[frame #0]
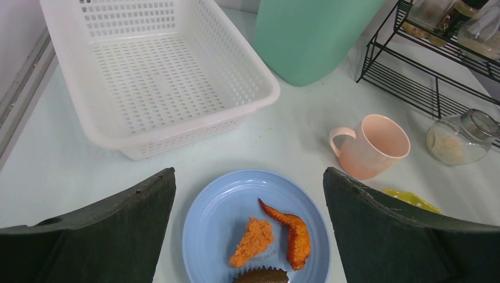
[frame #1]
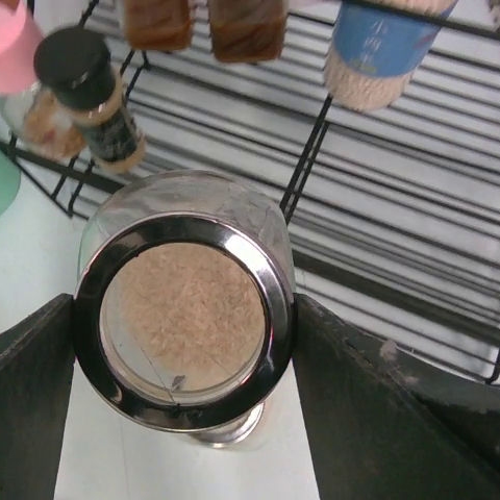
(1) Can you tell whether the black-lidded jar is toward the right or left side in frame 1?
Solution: left
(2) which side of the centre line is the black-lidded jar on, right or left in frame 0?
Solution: right
